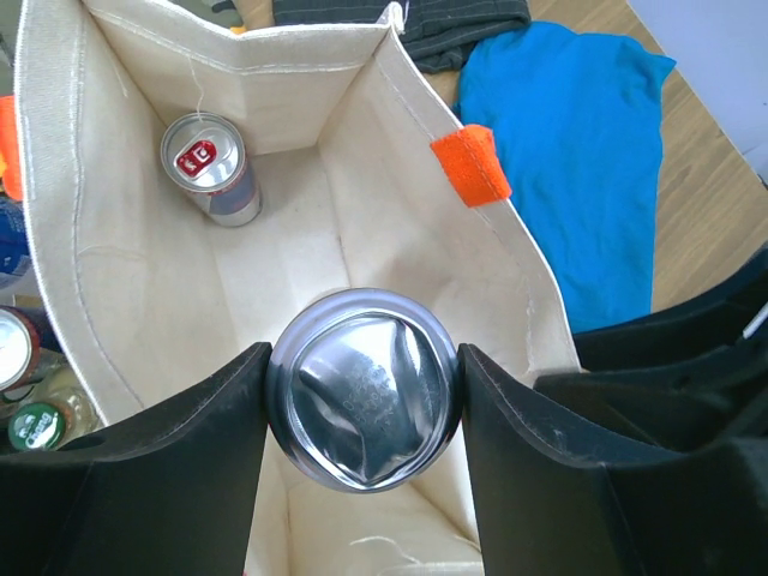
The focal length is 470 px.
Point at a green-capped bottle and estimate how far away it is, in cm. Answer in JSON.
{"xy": [57, 414], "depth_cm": 24.7}
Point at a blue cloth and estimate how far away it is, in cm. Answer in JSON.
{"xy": [569, 102], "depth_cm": 46.6}
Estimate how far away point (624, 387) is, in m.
0.22
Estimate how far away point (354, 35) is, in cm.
19.9
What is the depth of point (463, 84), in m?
0.45
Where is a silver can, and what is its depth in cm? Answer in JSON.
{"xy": [204, 156], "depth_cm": 29.8}
